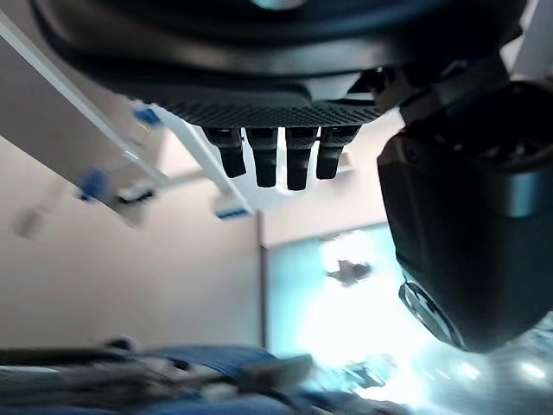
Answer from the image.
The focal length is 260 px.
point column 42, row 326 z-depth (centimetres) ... 42.2
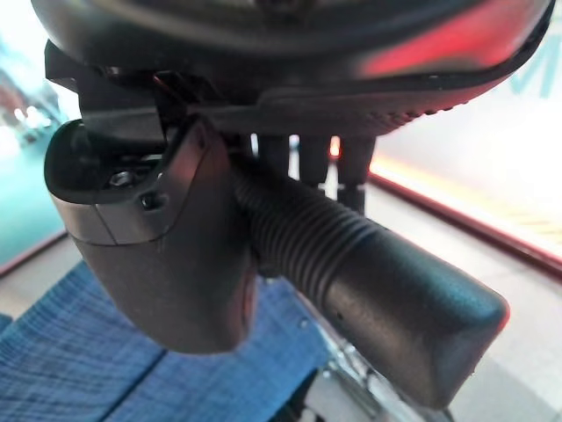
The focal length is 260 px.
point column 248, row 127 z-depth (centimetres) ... 7.5
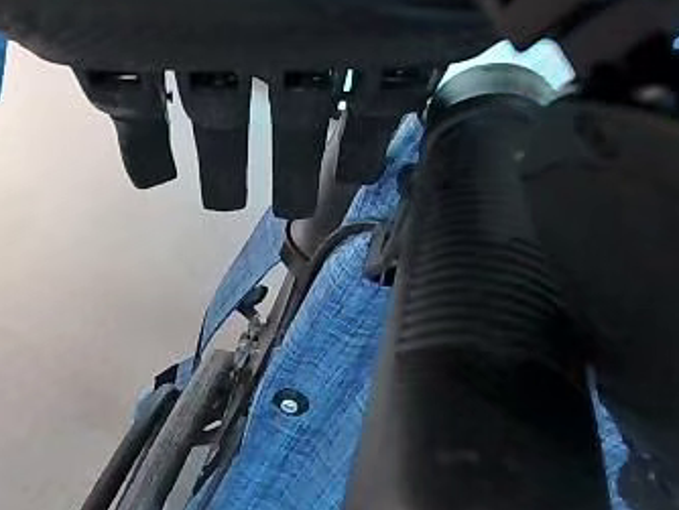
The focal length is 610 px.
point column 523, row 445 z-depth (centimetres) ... 6.5
